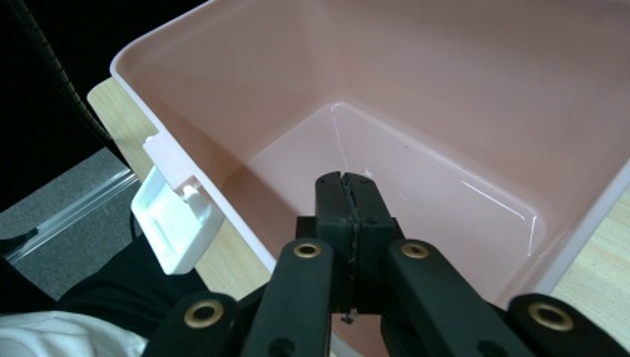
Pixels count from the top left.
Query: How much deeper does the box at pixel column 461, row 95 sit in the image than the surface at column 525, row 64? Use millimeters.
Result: 42
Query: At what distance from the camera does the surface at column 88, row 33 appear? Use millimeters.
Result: 809
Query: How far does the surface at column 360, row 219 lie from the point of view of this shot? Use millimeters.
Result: 81
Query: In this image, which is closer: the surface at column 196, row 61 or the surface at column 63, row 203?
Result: surface at column 196, row 61
